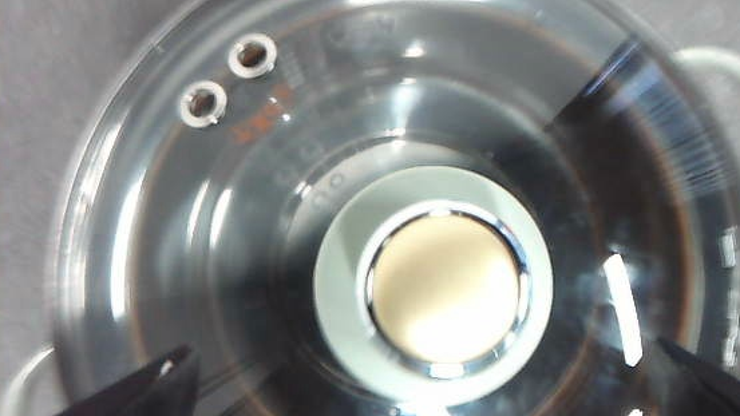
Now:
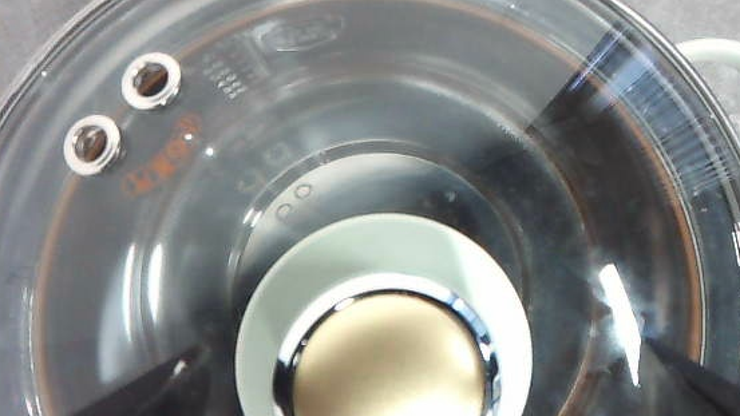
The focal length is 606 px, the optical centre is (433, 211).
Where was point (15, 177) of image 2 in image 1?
[132, 131]
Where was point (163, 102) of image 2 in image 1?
[262, 73]
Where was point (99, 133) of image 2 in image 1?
[209, 95]
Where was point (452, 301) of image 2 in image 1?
[495, 223]
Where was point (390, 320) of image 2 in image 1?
[447, 233]
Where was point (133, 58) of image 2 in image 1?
[236, 37]
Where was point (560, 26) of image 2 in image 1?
[578, 30]
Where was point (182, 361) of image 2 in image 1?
on the gripper
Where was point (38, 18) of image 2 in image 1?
[115, 18]
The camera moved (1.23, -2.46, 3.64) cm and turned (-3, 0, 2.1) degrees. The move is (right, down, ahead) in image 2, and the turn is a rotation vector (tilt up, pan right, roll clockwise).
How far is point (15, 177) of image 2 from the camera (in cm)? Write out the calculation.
In image 1: (132, 131)
Lens distortion: small
Without the rotation = (132, 131) rotated by (3, 0, -2.1) degrees = (126, 110)
Parallax in x = 126 - 15 = 111 px
Pixels from centre = 126 - 433 = -307 px
Depth = (focal length * move right - pixels from centre * move ahead) / parallax = (606 * 1.23 - (-307) * 3.64) / 111 = (745.38 - (-1117.48)) / 111 = 1862.86 / 111 = 16.8 cm
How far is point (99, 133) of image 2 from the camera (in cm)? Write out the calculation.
In image 1: (209, 95)
Lens distortion: small
Without the rotation = (209, 95) rotated by (3, 0, -2.1) degrees = (202, 70)
Parallax in x = 202 - 99 = 103 px
Pixels from centre = 202 - 433 = -231 px
Depth = (focal length * move right - pixels from centre * move ahead) / parallax = (606 * 1.23 - (-231) * 3.64) / 103 = (745.38 - (-840.84)) / 103 = 1586.22 / 103 = 15.4 cm
